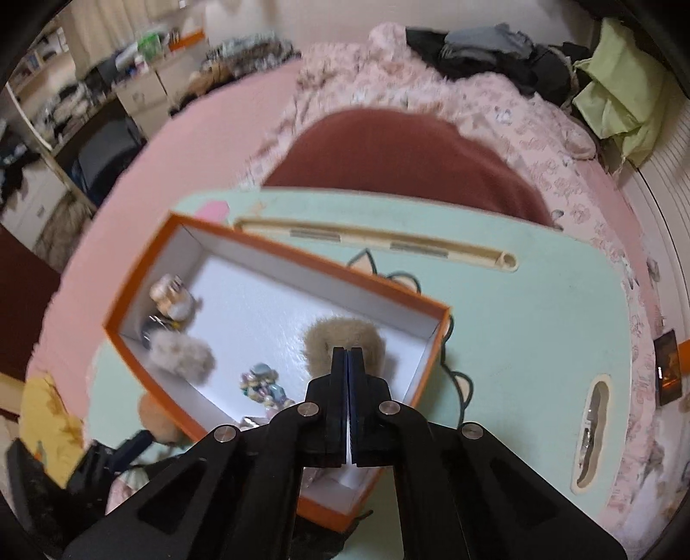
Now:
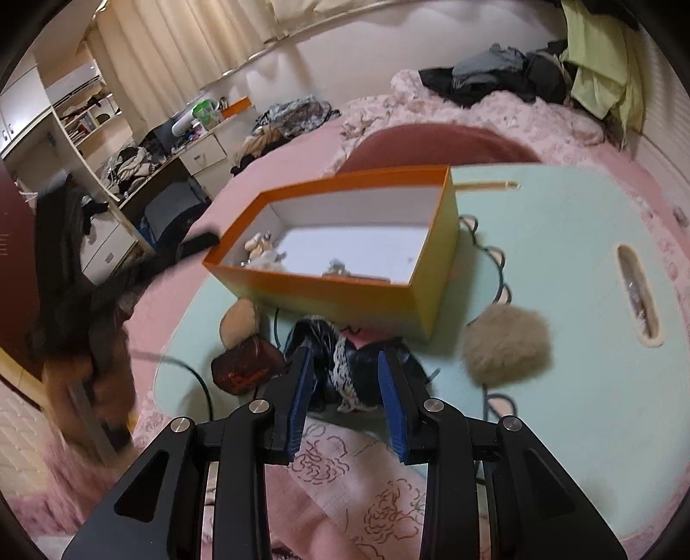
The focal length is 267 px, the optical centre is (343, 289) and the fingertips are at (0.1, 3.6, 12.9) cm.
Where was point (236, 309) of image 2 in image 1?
[152, 403]
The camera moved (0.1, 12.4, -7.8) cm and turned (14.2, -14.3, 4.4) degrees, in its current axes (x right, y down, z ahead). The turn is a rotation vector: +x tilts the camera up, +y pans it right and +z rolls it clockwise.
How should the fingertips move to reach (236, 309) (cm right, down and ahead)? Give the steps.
Same point in image 1: (152, 403)
Lens distortion: too large to triangulate
Estimated depth ≈ 24.7 cm
Right of the camera ≈ -10.5 cm
Down from the camera ≈ 1.9 cm
Offset = (right, down, depth) - fingertips = (-10.5, 1.9, 24.7) - (0.1, 3.6, 12.9) = (-10.6, -1.7, 11.8) cm
Between the fingers? no
